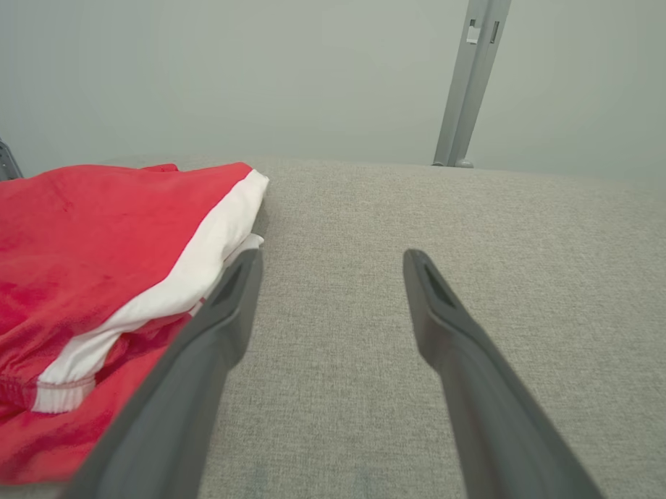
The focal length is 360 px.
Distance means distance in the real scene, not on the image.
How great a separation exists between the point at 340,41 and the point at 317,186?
0.343m

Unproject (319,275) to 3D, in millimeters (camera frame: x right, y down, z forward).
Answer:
(-10, 19, 256)

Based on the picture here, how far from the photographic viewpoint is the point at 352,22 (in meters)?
0.546

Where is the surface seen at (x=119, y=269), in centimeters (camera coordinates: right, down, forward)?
(-11.2, 1.1, 18.1)

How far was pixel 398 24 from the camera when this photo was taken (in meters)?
0.547

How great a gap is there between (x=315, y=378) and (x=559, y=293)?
18.5 cm

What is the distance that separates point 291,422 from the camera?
180mm

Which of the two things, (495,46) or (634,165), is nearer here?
(495,46)

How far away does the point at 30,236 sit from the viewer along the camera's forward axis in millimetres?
185

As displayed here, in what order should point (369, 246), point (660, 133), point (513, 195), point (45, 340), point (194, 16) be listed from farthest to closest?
point (660, 133) → point (194, 16) → point (513, 195) → point (369, 246) → point (45, 340)

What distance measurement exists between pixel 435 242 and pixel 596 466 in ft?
0.557

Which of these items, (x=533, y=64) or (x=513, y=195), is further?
(x=533, y=64)

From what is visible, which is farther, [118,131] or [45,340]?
[118,131]

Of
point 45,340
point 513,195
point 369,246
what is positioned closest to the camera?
point 45,340

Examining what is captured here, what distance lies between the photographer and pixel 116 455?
0.181 feet

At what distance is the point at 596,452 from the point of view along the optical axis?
17.7 centimetres

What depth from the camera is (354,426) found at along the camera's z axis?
18.0cm

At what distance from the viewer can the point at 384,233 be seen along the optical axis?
298mm

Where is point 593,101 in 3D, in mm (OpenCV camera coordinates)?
(464, -263, 624)

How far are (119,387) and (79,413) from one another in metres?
0.018

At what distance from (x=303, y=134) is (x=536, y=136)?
43.9 centimetres

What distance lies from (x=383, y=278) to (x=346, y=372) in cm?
7.9

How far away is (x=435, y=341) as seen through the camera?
8.6cm
